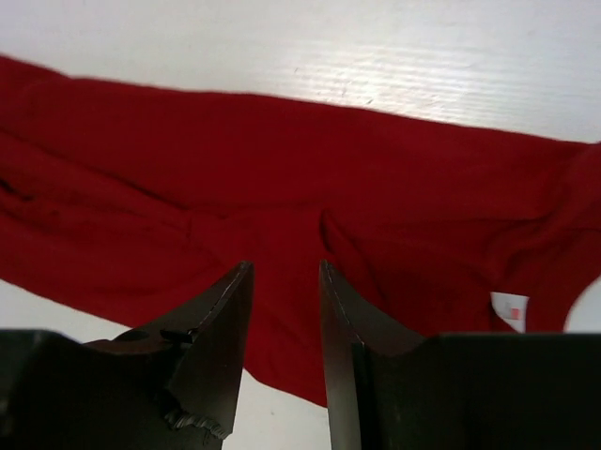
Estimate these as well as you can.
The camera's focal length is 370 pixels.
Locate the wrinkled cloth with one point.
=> (235,159)
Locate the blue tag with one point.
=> Blue tag not found.
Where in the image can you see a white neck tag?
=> (510,307)
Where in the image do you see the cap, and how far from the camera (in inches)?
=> No cap visible.
